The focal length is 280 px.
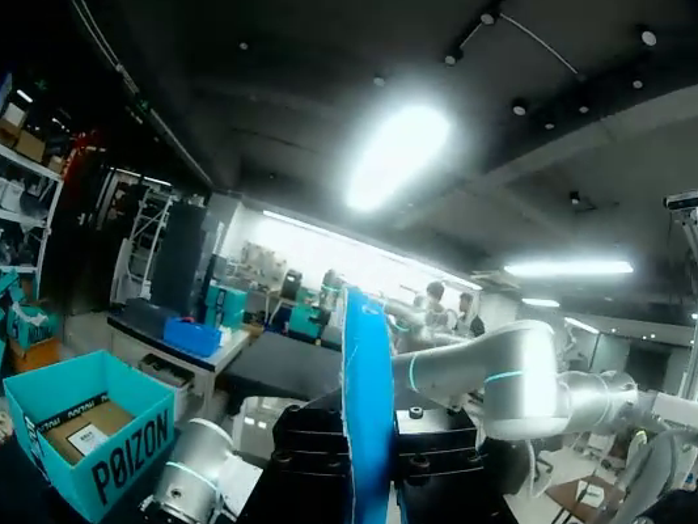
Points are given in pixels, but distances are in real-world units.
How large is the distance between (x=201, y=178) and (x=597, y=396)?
580.2 cm

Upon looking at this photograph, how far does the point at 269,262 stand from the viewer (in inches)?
216.25

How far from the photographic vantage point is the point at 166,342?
114.5 centimetres

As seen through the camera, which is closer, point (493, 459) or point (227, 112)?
point (493, 459)

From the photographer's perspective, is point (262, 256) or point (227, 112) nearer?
point (227, 112)

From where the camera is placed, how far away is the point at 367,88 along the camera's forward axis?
2058mm

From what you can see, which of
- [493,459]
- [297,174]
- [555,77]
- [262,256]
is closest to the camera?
[555,77]

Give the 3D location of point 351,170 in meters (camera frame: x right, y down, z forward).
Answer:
(0.022, -1.259, 3.691)

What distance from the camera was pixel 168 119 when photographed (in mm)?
2718

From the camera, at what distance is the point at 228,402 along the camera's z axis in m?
1.125

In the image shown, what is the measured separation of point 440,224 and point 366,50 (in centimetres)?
321.8

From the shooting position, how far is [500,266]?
4613 mm

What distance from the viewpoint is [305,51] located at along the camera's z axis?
5.843ft

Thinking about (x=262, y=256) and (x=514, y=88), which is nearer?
(x=514, y=88)

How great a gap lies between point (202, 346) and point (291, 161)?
3407 millimetres

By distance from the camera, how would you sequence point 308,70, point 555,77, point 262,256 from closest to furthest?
point 555,77 → point 308,70 → point 262,256

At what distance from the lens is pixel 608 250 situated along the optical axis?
8.771 feet

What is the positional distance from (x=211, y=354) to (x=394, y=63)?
2268 mm

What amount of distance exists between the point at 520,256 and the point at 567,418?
15.424 feet

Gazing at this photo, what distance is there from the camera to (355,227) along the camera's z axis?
5.244m

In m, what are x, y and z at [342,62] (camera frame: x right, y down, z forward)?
(-0.092, -1.632, 1.828)

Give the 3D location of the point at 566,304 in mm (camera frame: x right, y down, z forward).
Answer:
(4705, 852, 4609)

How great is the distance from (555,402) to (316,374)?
1.425 m
